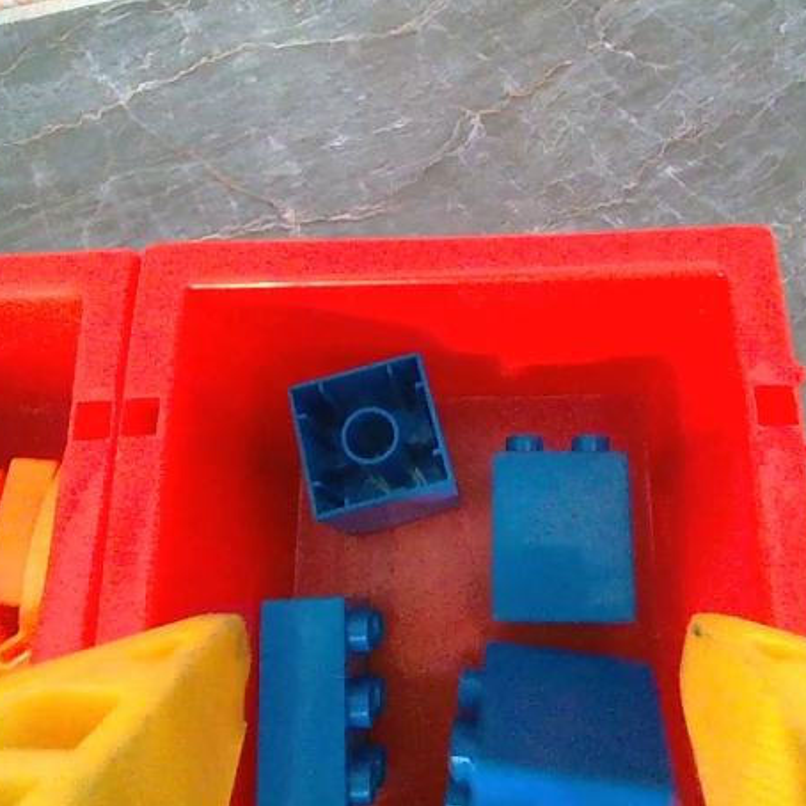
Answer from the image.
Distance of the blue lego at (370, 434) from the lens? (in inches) 6.5in.
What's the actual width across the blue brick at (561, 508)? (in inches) 1.2in.
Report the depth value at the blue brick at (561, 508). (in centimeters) 15.9cm.
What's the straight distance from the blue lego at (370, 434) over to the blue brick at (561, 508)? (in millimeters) 48mm.
